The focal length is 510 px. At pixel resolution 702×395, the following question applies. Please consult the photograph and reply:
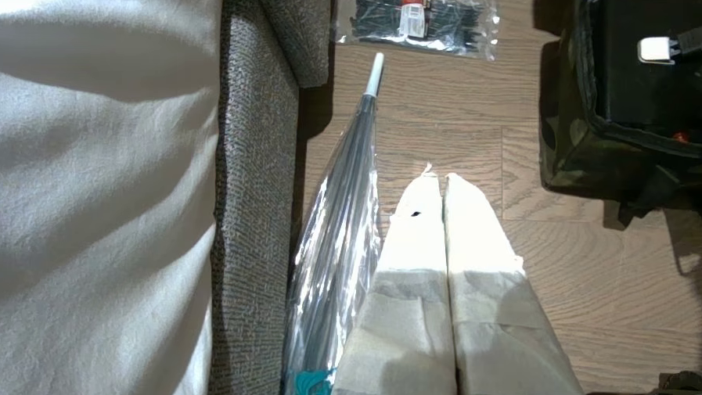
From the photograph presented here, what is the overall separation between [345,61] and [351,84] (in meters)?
0.04

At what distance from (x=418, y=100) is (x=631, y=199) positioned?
312 millimetres

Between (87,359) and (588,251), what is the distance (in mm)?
597

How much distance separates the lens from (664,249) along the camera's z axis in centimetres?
62.3

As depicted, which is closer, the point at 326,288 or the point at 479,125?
the point at 326,288

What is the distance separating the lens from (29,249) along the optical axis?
0.18 metres

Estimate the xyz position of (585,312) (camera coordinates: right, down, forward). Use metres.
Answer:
(0.300, 0.148, 0.614)

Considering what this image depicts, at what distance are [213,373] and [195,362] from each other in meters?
0.04

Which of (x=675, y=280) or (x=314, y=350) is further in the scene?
(x=675, y=280)

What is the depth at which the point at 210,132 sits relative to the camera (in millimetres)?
333

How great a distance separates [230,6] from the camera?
394 millimetres

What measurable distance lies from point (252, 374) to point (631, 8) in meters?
0.55

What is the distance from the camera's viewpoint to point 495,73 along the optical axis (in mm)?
709

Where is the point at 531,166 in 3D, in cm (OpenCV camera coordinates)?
(24.6, -4.1, 67.0)

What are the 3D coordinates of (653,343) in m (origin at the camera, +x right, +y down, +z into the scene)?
(0.384, 0.186, 0.597)

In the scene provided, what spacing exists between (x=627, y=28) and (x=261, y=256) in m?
0.47

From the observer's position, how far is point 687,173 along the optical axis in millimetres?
518

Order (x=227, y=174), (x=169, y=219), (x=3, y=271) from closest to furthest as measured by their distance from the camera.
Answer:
(x=3, y=271) → (x=169, y=219) → (x=227, y=174)

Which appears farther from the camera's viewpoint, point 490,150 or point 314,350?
point 490,150

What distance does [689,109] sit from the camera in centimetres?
50.6

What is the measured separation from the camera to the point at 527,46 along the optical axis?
71.5 cm

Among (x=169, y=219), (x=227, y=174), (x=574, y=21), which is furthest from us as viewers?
(x=574, y=21)

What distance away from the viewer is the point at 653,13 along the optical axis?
54.6 centimetres
